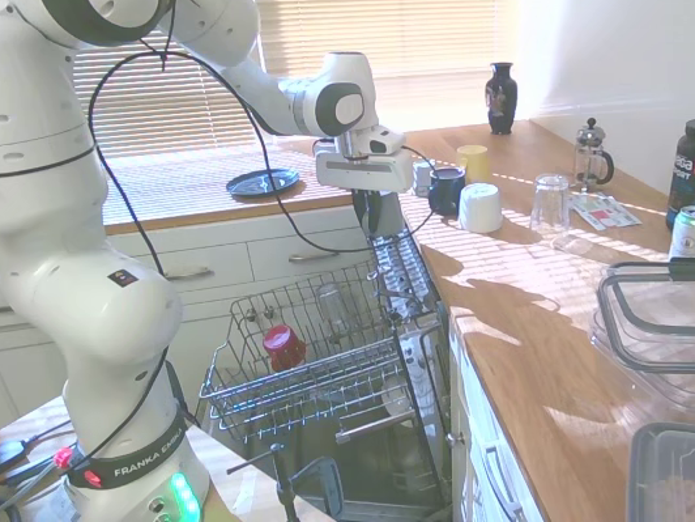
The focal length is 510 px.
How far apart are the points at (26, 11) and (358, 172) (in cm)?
56.4
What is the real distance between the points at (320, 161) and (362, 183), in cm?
9.6
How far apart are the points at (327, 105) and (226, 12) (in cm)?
22.3
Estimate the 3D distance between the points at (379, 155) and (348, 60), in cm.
17.0
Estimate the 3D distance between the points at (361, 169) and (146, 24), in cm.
50.8
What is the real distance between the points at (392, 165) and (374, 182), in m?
0.059
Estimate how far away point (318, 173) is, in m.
1.010
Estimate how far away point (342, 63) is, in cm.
85.6
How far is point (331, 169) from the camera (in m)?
0.993
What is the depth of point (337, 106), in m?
0.818
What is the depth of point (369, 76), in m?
0.896
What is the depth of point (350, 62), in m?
0.862
